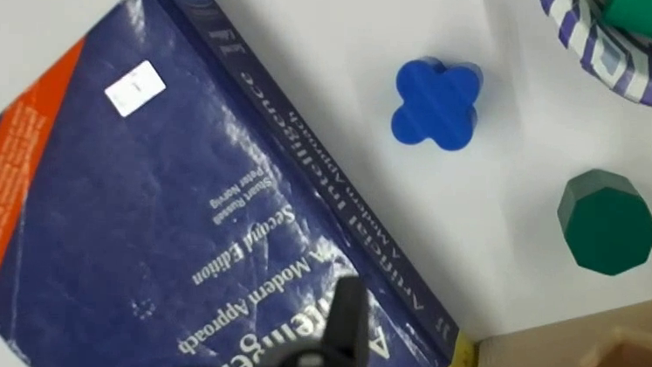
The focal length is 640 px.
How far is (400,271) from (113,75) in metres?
0.157

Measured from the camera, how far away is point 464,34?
304mm

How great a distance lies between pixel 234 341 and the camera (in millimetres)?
319

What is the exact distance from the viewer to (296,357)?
0.378 ft

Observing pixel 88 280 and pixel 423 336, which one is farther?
pixel 88 280

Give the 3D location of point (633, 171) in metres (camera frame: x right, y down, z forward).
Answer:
(0.150, -0.006, 0.297)

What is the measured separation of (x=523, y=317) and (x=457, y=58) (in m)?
0.139

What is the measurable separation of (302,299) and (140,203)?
0.087m

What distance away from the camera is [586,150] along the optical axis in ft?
0.986

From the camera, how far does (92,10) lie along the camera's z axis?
1.140ft

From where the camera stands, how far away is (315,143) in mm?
324

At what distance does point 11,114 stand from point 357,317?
0.793ft

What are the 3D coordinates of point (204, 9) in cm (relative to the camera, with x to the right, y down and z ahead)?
(-5.4, -8.0, 31.2)

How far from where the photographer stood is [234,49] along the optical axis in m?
0.313

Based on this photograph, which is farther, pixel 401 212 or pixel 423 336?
pixel 401 212

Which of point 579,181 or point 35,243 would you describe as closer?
point 579,181

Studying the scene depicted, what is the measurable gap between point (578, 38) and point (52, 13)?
0.849 feet

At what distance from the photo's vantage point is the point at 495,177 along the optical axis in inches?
12.44

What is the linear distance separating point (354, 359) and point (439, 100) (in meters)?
0.169

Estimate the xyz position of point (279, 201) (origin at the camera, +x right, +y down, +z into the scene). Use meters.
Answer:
(-0.020, 0.008, 0.297)

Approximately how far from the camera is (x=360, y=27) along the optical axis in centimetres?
31.6
